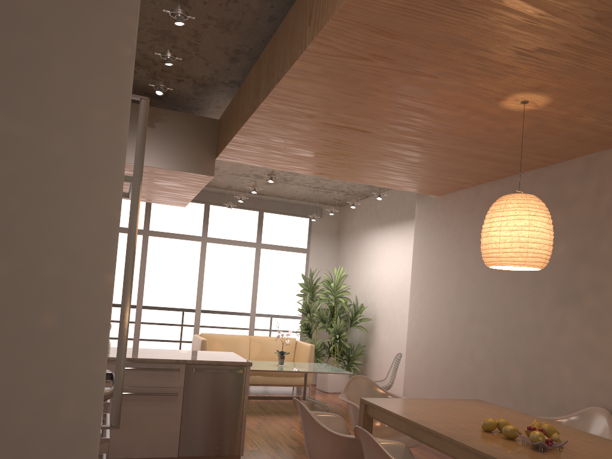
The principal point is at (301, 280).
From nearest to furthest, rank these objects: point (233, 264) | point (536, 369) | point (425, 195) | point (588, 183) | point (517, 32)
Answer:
point (517, 32) → point (588, 183) → point (536, 369) → point (425, 195) → point (233, 264)

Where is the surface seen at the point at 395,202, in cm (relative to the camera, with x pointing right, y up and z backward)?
(150, 126, -847)

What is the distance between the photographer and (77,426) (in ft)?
2.93

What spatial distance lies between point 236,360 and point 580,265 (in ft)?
9.57

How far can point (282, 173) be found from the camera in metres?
8.08

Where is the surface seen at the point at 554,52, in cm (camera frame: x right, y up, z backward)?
(126, 114, -262)

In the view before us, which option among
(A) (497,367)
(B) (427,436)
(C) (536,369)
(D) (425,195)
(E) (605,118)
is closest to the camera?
(B) (427,436)

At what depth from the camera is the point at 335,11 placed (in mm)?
2432

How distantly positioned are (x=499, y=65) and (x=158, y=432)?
3598 mm

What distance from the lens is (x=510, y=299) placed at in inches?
191

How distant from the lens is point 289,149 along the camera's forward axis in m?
4.68

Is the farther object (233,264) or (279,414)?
(233,264)

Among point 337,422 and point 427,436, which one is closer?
point 427,436

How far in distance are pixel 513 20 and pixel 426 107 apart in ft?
3.61

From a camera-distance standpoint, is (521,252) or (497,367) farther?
(497,367)

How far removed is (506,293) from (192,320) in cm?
603

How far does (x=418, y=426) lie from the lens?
3026 mm

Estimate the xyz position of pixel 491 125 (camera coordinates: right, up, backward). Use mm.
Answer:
(1332, 1089, -3706)

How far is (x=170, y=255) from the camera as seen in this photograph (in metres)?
9.37

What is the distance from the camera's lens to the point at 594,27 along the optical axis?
2.38m

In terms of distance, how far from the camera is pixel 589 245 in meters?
4.09

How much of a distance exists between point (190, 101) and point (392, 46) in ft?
10.4

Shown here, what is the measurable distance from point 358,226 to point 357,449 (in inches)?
271
